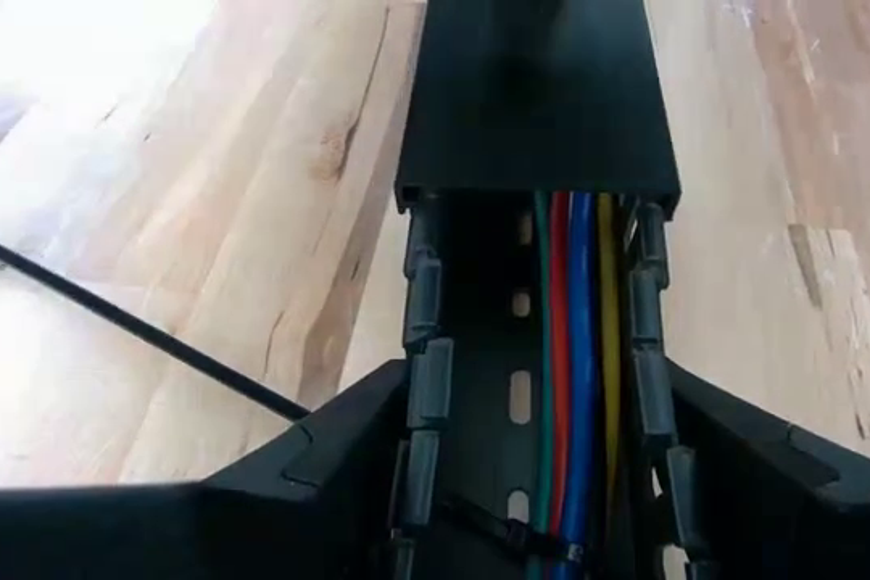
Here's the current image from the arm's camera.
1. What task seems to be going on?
The gripper seems to be fitting or removing the cover of a black cable duct.
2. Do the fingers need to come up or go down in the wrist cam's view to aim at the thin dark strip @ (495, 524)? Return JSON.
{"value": "down"}
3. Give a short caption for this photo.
Colourful cables in a black channel
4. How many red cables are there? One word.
One
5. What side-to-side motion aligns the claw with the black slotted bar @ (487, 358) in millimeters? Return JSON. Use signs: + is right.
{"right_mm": -9}
